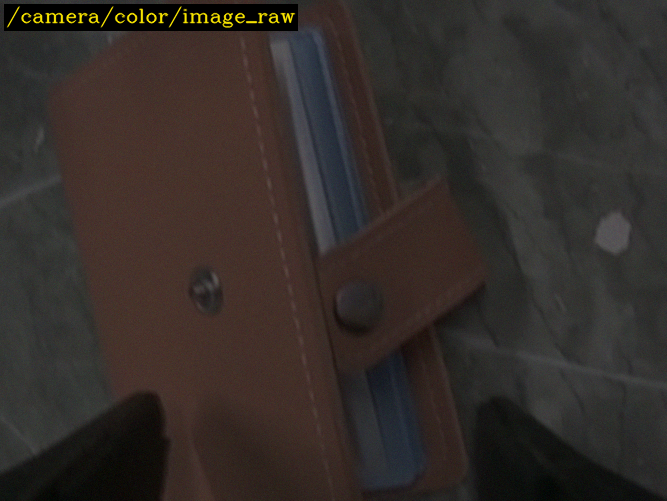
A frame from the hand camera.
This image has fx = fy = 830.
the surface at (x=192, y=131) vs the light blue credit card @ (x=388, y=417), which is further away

the light blue credit card @ (x=388, y=417)

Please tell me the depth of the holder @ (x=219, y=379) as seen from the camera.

around 14.9 centimetres

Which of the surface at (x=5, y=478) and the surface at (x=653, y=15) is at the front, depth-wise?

the surface at (x=5, y=478)

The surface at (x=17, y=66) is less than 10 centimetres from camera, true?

no

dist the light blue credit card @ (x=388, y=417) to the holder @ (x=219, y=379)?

around 4.2 centimetres

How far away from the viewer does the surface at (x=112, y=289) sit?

around 17.5 centimetres

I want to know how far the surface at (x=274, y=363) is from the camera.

around 13.6 centimetres

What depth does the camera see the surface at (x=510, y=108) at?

around 16.7 centimetres

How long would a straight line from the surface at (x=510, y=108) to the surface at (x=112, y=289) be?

around 9.0 centimetres

